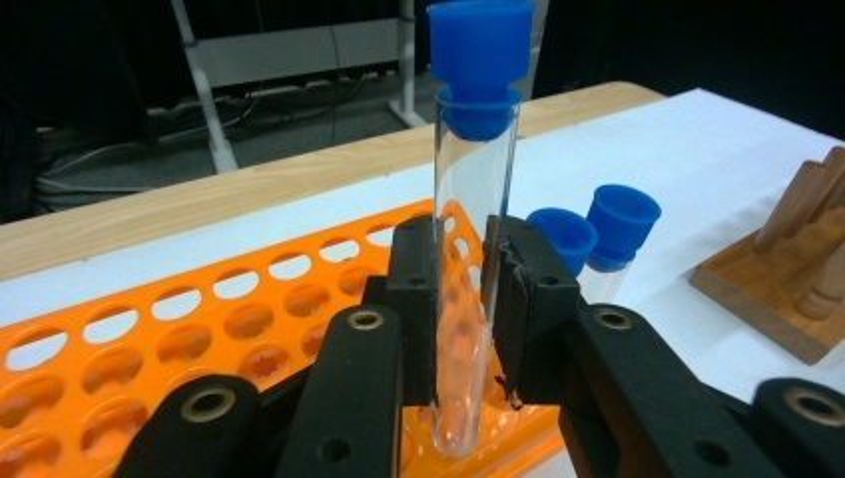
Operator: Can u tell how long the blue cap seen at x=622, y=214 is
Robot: about 22mm
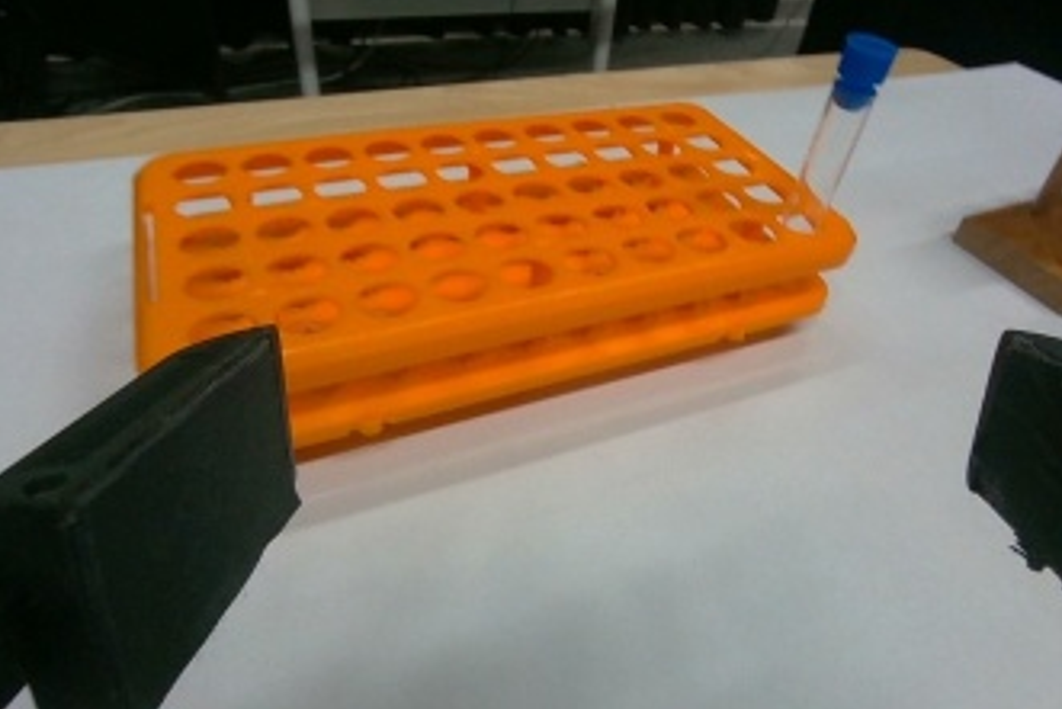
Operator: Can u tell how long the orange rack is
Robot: about 240mm
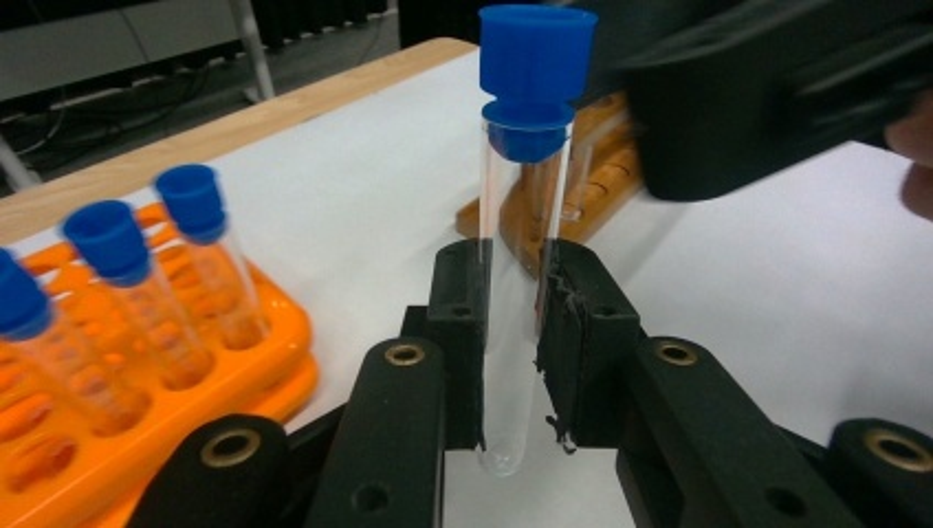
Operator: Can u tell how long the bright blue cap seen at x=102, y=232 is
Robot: about 23mm
